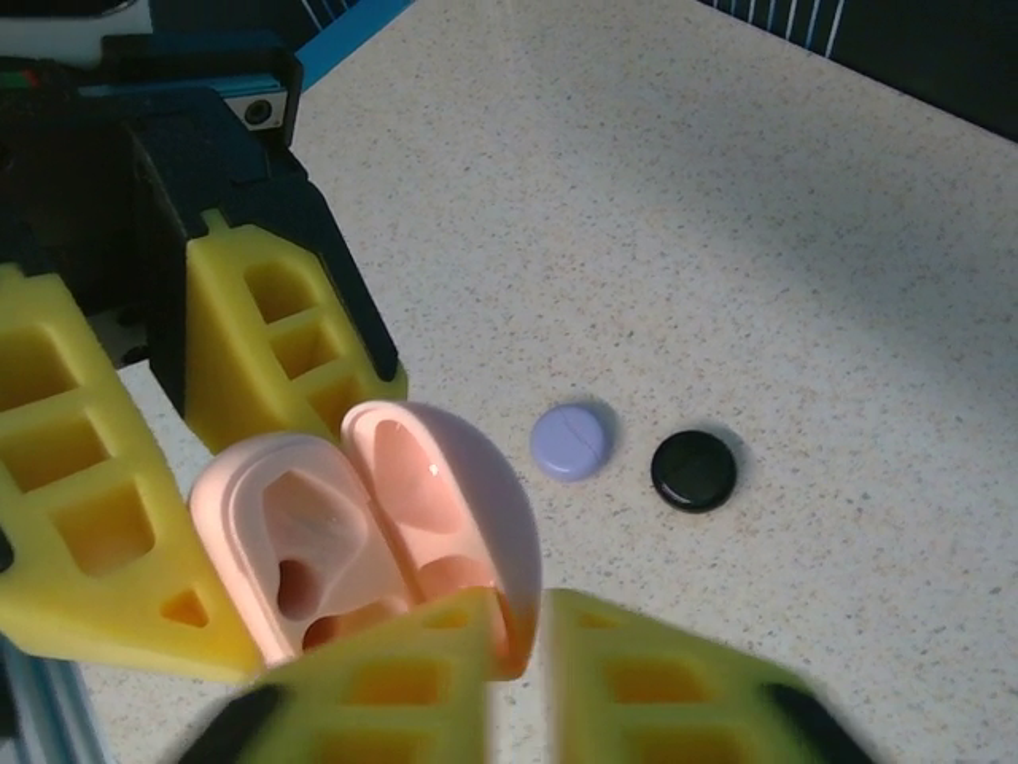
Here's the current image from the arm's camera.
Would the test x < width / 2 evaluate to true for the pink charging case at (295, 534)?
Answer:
yes
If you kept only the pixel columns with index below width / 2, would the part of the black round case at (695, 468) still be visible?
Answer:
no
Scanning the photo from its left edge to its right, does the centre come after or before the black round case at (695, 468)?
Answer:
before
